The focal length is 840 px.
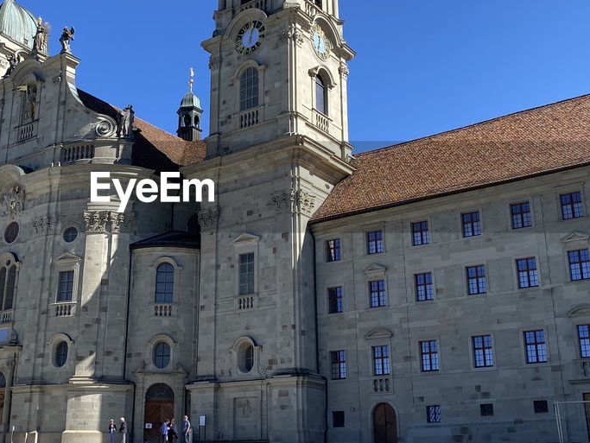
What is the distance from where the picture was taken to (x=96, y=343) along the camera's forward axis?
151ft

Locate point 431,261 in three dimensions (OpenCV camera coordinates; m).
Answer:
(6.44, 1.86, 40.66)

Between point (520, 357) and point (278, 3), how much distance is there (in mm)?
24894

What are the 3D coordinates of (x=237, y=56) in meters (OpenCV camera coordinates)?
(-3.52, -10.02, 50.35)

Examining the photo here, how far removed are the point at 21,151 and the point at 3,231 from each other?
5.59m

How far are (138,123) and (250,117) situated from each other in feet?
41.9

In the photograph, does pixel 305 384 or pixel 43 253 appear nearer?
pixel 305 384

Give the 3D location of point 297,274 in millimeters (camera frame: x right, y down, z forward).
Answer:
(95, 2658, 42834)

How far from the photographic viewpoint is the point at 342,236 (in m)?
43.8

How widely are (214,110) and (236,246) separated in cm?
952

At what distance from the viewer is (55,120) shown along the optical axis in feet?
172

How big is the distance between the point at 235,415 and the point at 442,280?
1254 cm

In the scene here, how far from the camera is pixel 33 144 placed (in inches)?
2103

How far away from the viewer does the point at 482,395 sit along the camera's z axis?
37872 mm

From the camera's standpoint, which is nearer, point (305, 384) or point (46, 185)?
point (305, 384)

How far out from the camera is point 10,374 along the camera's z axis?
158 ft

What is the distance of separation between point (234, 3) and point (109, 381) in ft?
80.2

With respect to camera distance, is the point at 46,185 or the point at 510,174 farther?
the point at 46,185

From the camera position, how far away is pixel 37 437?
1791 inches

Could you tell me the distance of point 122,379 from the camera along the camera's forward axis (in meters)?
45.8

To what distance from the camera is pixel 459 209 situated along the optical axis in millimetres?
40698
